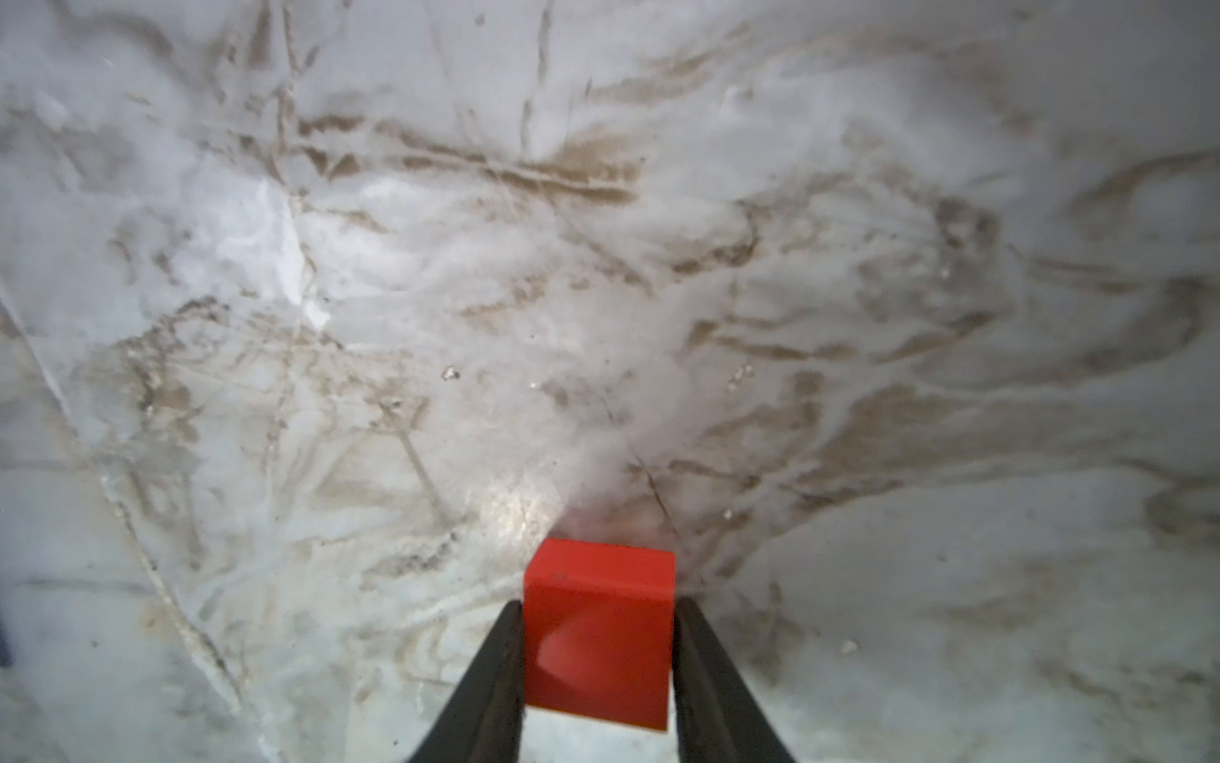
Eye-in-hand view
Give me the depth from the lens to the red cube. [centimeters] Roughly 8.4 centimetres.
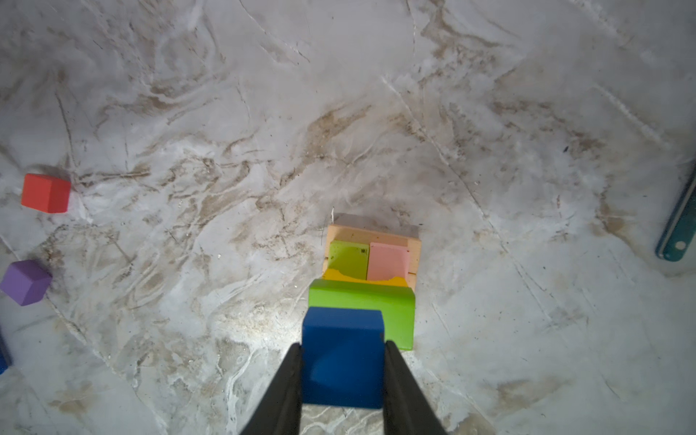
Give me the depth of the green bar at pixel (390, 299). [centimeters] Roughly 13.4 centimetres.
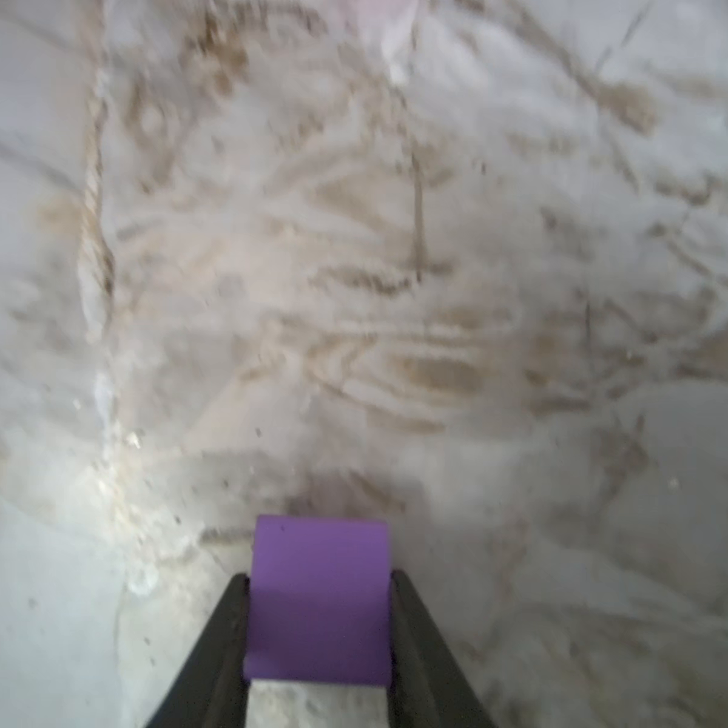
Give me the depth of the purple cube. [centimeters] Roughly 8.4 centimetres.
